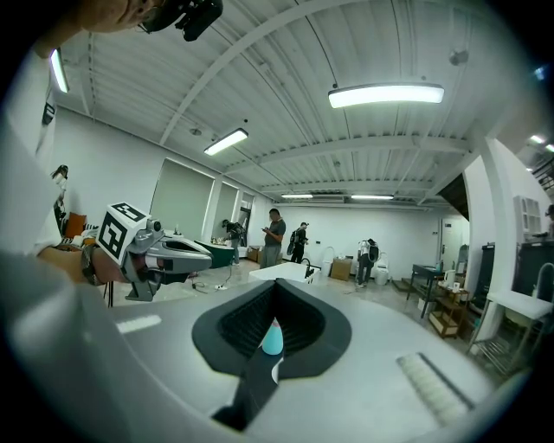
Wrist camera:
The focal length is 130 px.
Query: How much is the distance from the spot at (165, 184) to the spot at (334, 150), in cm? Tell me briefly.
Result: Just about 399 cm.
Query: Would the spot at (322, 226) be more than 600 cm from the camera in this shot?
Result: No
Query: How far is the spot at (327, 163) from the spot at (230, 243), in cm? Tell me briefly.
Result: My estimate is 353 cm.
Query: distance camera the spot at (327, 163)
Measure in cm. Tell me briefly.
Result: It's 279 cm away.
